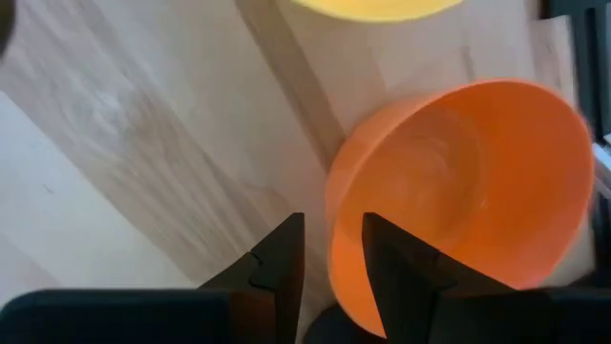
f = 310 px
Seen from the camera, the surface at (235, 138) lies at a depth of 139mm.
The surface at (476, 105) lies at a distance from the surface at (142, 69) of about 144mm.
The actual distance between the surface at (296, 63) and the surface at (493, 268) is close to 141mm.
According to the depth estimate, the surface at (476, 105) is 140mm from the camera.
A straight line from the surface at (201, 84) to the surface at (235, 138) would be 26mm long.
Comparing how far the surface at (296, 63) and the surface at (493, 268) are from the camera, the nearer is the surface at (296, 63).
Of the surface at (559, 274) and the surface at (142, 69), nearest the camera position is the surface at (142, 69).
